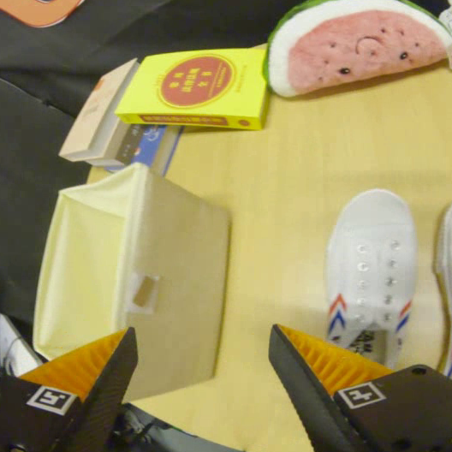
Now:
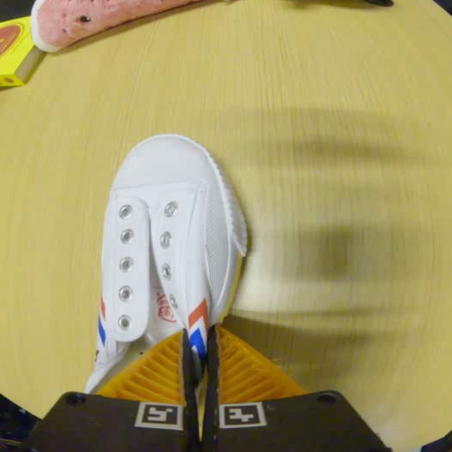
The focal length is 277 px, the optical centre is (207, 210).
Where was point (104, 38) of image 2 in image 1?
[350, 91]
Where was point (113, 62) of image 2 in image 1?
[381, 121]
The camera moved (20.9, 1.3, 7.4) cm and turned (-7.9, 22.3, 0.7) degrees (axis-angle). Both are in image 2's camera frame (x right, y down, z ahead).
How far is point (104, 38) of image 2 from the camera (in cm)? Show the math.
Match in image 1: (350, 91)
Lens distortion: too large to triangulate
Depth by eye ≈ 28.1 cm
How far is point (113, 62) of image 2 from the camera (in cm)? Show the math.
Match in image 1: (381, 121)
Lens distortion: too large to triangulate
Depth by eye ≈ 25.8 cm
